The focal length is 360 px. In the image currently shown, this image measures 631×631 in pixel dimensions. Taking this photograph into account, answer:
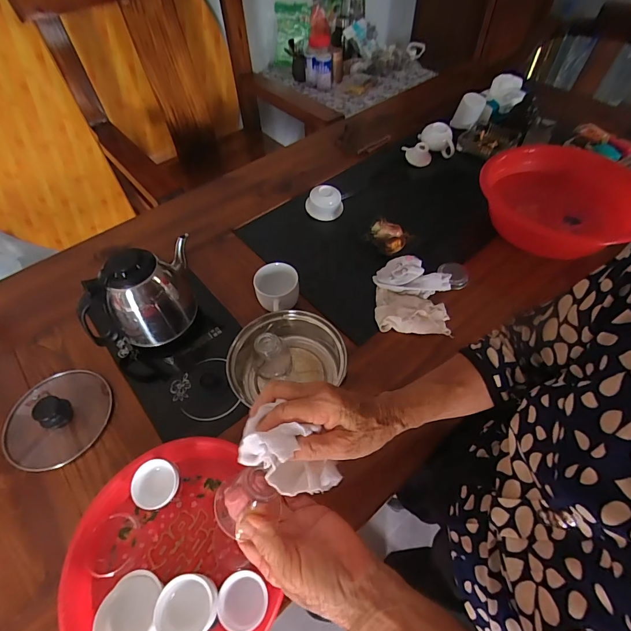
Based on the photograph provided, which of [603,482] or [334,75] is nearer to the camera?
[603,482]

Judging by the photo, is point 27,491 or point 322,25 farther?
point 322,25

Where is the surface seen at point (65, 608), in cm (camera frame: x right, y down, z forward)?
(-27.2, 31.9, 39.2)

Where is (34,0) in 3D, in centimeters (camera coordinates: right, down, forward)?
(-76.6, -86.0, 98.5)

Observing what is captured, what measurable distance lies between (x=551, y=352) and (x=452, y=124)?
858 millimetres

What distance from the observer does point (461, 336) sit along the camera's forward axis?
2.011 ft

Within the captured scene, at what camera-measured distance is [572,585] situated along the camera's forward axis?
240 millimetres

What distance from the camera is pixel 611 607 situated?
21.3cm

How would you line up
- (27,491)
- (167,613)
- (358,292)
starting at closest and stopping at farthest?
(167,613), (27,491), (358,292)

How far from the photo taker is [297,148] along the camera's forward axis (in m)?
0.946

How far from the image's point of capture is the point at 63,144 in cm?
130.4

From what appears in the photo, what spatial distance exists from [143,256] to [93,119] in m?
0.980

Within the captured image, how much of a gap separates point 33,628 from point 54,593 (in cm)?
3.3

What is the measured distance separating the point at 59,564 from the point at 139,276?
1.229 ft

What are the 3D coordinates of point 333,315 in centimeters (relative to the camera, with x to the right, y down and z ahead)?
(3.3, 0.1, 64.6)

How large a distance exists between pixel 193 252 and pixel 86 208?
1065mm

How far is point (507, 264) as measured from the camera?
70.7 cm

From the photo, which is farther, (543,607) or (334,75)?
(334,75)

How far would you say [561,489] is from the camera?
24.1 centimetres

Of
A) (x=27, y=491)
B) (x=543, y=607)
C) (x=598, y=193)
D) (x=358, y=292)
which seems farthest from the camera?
(x=598, y=193)

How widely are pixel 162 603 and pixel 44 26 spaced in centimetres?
147.1

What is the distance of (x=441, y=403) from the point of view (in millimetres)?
342

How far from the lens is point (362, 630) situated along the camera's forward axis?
0.864 feet
